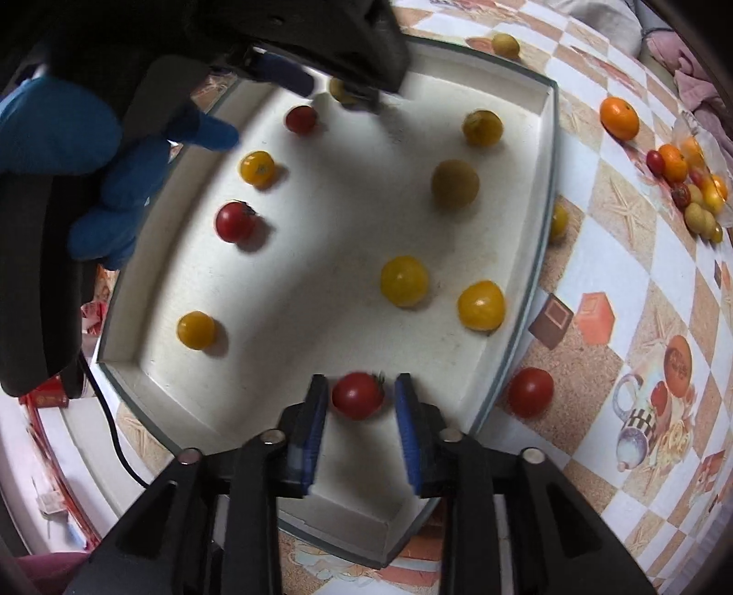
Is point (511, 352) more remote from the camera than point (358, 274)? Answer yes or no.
no
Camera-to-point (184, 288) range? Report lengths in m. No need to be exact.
0.15
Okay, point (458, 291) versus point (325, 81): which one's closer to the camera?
point (458, 291)
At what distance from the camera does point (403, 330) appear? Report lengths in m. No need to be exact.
0.13
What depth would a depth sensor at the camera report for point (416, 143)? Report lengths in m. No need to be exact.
0.14
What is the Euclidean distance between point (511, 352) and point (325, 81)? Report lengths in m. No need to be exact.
0.22
